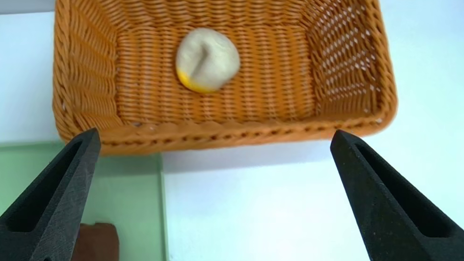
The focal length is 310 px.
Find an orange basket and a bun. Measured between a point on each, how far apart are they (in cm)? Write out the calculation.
Orange basket: pixel (86, 75), depth ~ 28.8 cm
Bun: pixel (207, 60), depth ~ 30.7 cm
Difference across the image ~ 11.8 cm
Depth difference = 30.7 - 28.8 = 1.9 cm
Straight-line distance = sqrt(difference across the image**2 + depth difference**2) = sqrt(11.8**2 + 1.9**2) = 12.0 cm
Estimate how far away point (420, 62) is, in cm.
37.5
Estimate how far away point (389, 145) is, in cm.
35.1
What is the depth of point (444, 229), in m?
0.07
